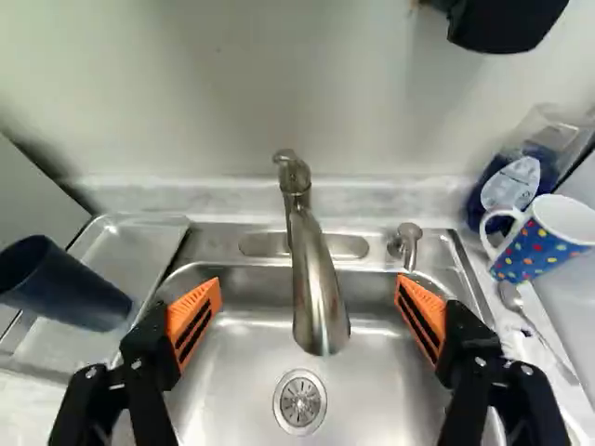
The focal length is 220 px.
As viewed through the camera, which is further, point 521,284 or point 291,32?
point 521,284

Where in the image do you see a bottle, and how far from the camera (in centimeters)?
(521,177), 31.8 centimeters

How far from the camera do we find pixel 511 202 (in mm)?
344

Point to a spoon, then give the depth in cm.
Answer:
[534, 325], 33.1 cm

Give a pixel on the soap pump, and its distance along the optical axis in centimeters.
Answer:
[406,243], 40.1 centimeters

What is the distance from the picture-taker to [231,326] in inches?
20.67

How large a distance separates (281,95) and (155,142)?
256mm

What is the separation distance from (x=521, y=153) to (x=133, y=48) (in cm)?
56.9

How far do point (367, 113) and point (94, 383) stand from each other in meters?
0.400

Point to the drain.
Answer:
(300,402)

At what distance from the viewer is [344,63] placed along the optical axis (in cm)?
29.5

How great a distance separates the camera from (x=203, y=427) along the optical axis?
369mm

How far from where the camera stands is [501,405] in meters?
0.104

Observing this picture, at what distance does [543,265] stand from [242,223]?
526mm

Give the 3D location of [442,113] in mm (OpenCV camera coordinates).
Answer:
(207, -179, 336)

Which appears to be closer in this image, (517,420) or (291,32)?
(517,420)

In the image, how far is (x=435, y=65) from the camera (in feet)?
0.949

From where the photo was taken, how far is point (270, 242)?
1.495 ft

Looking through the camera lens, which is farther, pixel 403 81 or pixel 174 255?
pixel 174 255

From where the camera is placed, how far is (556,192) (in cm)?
31.5

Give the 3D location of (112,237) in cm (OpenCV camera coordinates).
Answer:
(-45.1, 1.5, 51.3)
